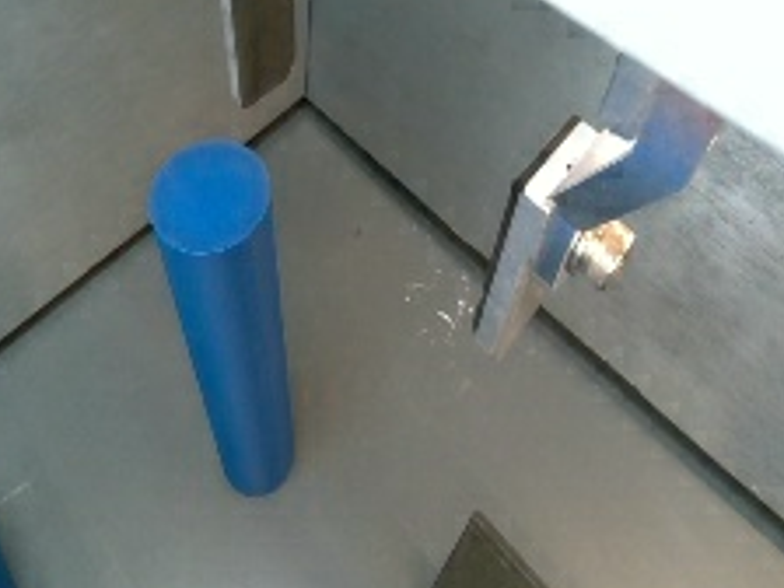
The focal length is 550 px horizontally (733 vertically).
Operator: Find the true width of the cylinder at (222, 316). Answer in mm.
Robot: approximately 35 mm
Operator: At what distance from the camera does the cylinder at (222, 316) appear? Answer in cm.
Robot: approximately 19.2 cm
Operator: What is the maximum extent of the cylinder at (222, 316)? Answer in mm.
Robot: approximately 147 mm
